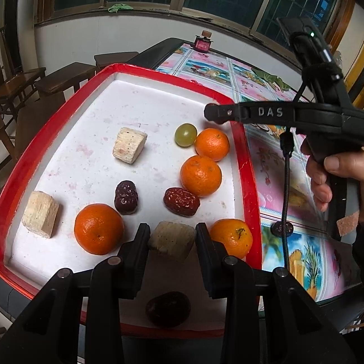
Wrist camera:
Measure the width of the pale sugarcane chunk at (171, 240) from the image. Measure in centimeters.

Best guess: 2.7 cm.

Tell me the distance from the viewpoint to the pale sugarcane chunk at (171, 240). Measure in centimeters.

It's roughly 10.5 cm from the lens.

